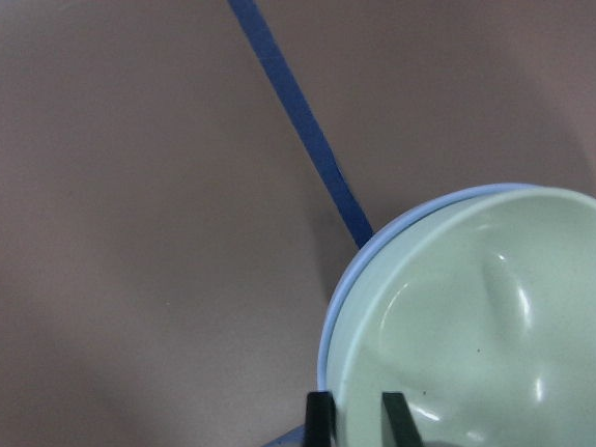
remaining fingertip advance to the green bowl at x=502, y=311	5.9 cm
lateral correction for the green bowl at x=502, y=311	Right
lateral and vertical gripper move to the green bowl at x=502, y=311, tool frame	Right by 6.9 cm, then up by 2.3 cm
